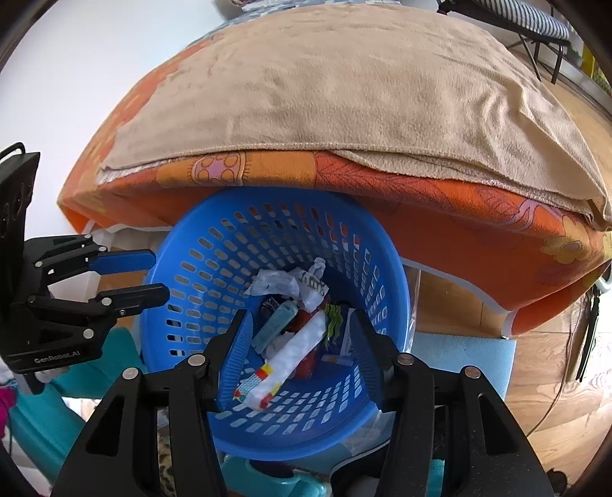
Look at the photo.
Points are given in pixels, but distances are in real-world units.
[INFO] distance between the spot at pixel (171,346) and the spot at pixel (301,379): 219 millimetres
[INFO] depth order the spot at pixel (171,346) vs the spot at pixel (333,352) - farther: the spot at pixel (333,352)
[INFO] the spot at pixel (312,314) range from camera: 366 millimetres
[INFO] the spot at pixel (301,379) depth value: 347 millimetres
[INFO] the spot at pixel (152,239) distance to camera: 613 millimetres
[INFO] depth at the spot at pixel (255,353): 372 millimetres
